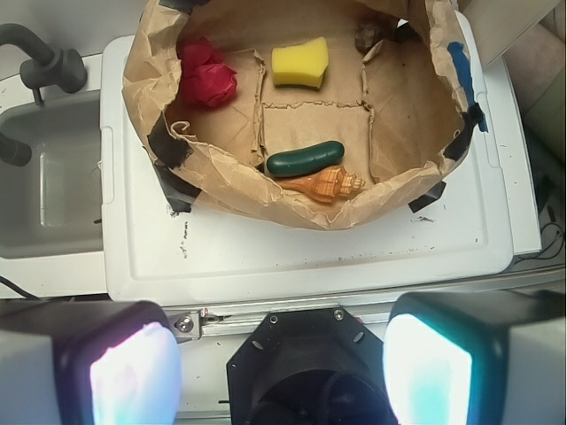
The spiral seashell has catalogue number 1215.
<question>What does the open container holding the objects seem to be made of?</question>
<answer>It seems to be made of brown paper.</answer>
<question>farther from camera: the spot at pixel 176,272 than the spot at pixel 38,169?</question>
<answer>No.</answer>
<question>distance from camera to the brown paper basin @ 292,208? (in cm)</question>
<answer>16.4 cm.</answer>
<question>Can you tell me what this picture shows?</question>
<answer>A gripper is positioned over a white surface with an open brown paper bag holding a yellow block, a red crumpled item, a dark green elongated object and an orange-brown spiral shell, with a grey sink off to the left.</answer>
<question>Distance of the spot at pixel 335,236 from the lens? (in cm)</question>
<answer>28.4 cm.</answer>
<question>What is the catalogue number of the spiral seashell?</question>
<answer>Catalogue number 1215</answer>
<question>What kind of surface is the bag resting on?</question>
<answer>A white plastic-looking surface</answer>
